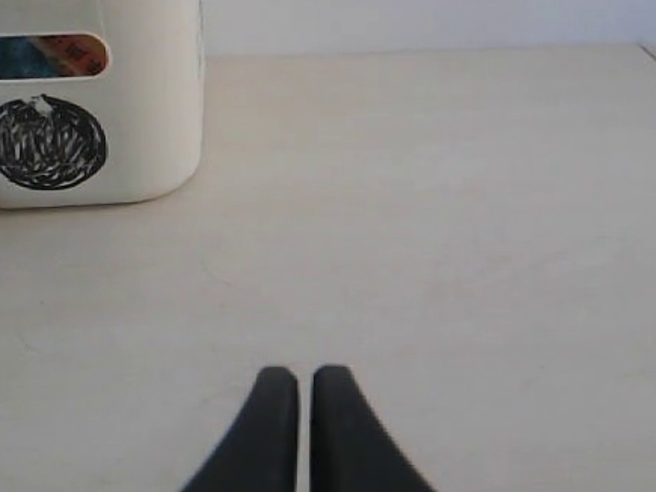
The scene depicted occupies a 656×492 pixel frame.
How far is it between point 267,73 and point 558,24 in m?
0.26

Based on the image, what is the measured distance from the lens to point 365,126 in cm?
56.5

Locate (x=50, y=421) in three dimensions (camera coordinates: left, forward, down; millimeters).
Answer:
(126, 341, 80)

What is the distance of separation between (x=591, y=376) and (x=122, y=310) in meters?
0.24

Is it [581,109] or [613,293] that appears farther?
[581,109]

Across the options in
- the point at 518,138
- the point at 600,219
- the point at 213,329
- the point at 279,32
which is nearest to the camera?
the point at 213,329

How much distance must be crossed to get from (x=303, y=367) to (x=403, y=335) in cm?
5.6

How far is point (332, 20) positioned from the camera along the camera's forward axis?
2.127 ft

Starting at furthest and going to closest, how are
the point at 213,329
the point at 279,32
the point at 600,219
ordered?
the point at 279,32
the point at 600,219
the point at 213,329

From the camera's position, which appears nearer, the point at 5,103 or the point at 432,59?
the point at 5,103

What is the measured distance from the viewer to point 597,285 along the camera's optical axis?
41.7 centimetres

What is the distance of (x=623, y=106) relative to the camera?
0.59 metres

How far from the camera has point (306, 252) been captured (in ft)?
1.44

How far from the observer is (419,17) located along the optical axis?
2.141 feet

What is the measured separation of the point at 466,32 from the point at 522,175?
21.2cm

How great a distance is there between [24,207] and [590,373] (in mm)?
350

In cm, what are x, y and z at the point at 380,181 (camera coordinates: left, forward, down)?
(-3.6, 50.3, -4.4)

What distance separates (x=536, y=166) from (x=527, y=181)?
2.2 cm

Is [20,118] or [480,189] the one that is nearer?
[20,118]

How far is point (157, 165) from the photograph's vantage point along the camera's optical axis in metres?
0.46

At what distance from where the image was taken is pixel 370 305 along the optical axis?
0.40 metres

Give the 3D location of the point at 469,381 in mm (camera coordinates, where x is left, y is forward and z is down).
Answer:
(-68, 361, 65)

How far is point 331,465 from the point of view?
8.7 centimetres
